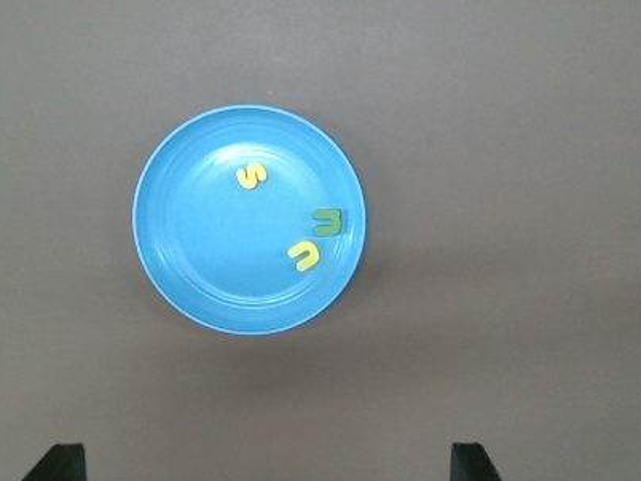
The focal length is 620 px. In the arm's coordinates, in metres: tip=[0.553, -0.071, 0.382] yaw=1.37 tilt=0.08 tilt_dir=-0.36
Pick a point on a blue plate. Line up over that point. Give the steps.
Blue plate: pixel (249, 201)
Where the gripper would land: (303, 222)
Offset right in the picture ≈ -0.047 m
Offset up in the picture ≈ 0.018 m
Picture right, in the arm's axes = (cos(yaw), sin(yaw)) = (cos(1.37), sin(1.37)) = (0.199, 0.980)
Picture up, in the arm's axes = (-sin(yaw), cos(yaw)) = (-0.980, 0.199)
Move = offset right × picture right + offset up × picture up = -0.047 × (0.199, 0.980) + 0.018 × (-0.980, 0.199) = (-0.027, -0.042) m
Goal = tip + move = (0.553, -0.071) + (-0.027, -0.042) = (0.526, -0.113) m
Length of the move = √((-0.027)² + (-0.042)²) = 0.050 m
Lined up already (within 0.02 m)? 0.050 ≥ 0.02, so no
